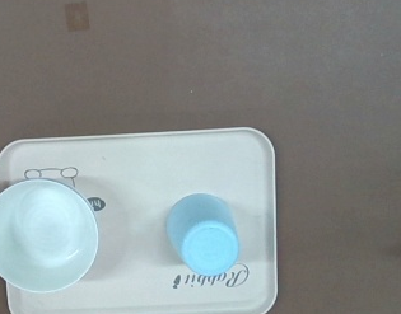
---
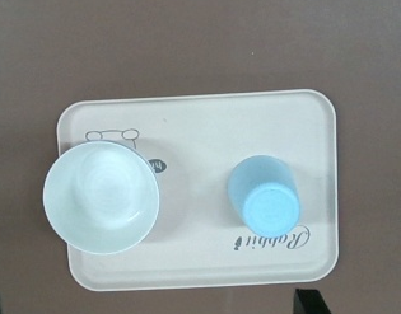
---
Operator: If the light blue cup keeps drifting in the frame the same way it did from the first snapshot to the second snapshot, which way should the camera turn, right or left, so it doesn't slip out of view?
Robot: right
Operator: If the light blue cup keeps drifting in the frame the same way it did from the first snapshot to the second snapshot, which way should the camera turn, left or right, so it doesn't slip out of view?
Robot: right
